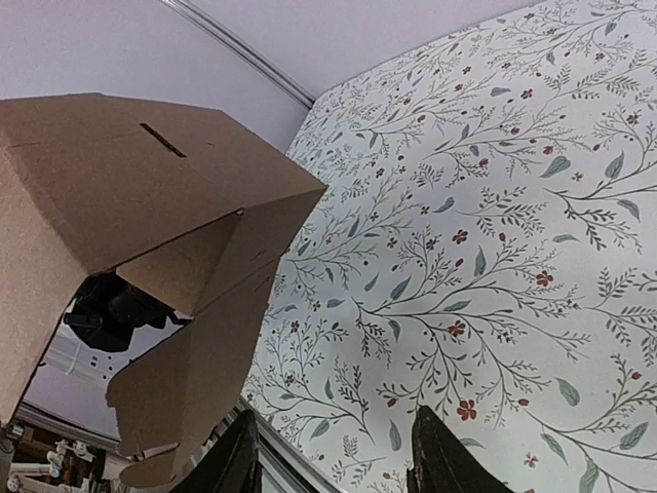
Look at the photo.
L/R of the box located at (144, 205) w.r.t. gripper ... Left.
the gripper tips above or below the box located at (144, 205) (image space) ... Below.
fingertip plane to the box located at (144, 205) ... 0.028m.
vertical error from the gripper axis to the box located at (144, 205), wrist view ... Up by 0.058m.
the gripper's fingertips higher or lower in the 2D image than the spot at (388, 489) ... Higher.
